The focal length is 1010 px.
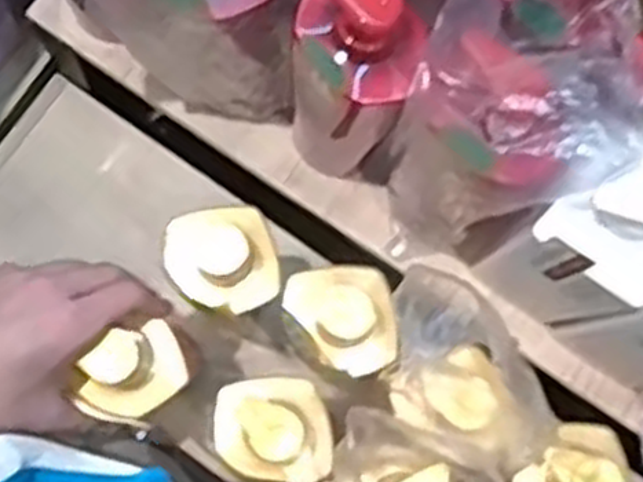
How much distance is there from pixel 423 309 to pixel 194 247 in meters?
0.15

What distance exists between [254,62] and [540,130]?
203mm

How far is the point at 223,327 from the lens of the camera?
2.754 ft

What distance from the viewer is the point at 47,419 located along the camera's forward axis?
0.59m

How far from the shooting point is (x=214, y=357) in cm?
83.9

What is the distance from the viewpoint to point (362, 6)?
1.711 ft

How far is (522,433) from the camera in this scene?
0.62 meters

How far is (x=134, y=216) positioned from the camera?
0.86m

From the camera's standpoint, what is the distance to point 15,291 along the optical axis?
0.57 m

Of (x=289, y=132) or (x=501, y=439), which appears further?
(x=289, y=132)

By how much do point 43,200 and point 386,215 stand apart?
314mm

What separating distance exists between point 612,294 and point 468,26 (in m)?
0.17

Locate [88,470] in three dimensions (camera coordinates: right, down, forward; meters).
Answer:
(-0.137, 0.134, 0.584)

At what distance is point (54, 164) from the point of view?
0.86 metres

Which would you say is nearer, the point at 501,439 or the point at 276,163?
the point at 501,439

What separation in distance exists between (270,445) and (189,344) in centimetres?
24.6

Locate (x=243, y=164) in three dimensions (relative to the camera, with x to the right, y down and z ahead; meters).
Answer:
(-0.060, -0.058, 0.751)

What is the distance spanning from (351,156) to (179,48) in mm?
175

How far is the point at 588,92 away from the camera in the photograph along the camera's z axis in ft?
1.62

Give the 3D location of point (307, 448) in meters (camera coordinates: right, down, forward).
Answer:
(-0.010, 0.129, 0.635)
